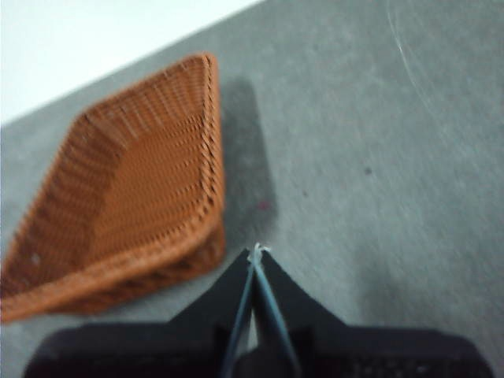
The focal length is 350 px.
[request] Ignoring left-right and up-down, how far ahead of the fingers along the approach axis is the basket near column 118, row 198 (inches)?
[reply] 9.4 in
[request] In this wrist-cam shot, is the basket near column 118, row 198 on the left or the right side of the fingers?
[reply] Left
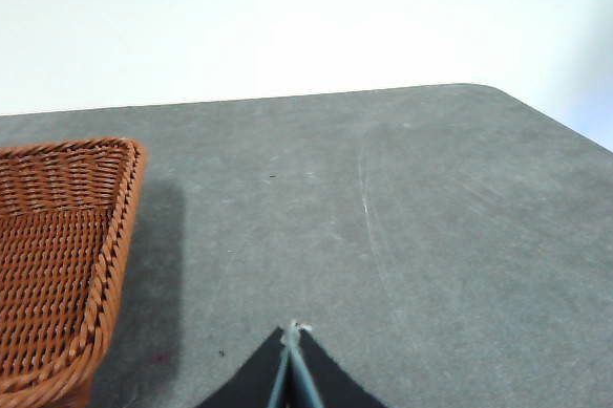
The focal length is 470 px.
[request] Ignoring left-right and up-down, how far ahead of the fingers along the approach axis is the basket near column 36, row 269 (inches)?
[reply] 8.0 in
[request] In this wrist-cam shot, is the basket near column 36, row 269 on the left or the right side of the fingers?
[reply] Left
